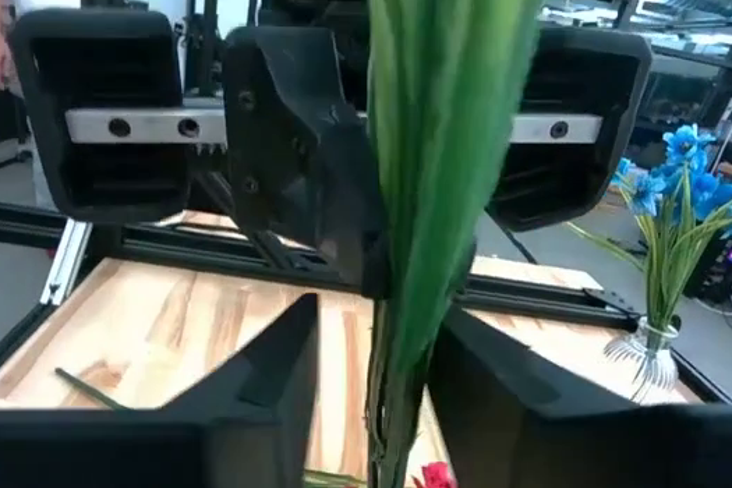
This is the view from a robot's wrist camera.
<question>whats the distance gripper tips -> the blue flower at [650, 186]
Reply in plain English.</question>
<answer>approx 0.346 meters</answer>
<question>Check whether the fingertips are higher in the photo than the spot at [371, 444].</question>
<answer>Yes.</answer>
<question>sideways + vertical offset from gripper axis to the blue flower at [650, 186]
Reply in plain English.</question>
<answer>Go 0.237 meters to the right and 0.029 meters down.</answer>
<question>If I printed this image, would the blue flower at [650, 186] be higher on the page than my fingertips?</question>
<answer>Yes.</answer>
